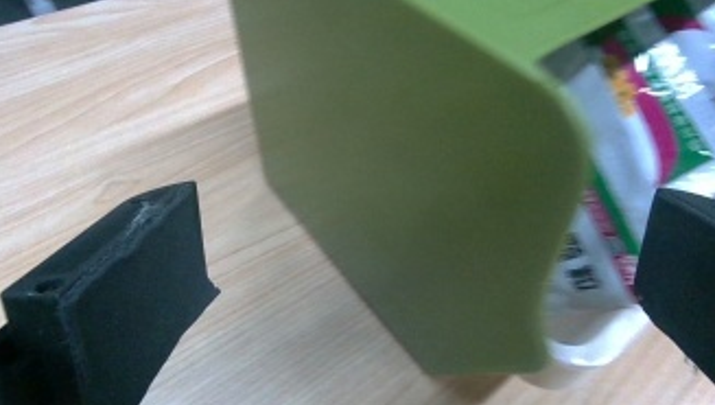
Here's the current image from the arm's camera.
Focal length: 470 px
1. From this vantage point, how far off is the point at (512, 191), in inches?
About 3.5 in
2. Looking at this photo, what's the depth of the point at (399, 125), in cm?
About 11.0 cm
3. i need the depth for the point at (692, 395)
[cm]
About 16.7 cm
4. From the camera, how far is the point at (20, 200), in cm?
About 22.2 cm
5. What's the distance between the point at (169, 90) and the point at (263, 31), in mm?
About 147 mm
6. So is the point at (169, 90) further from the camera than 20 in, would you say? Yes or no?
No
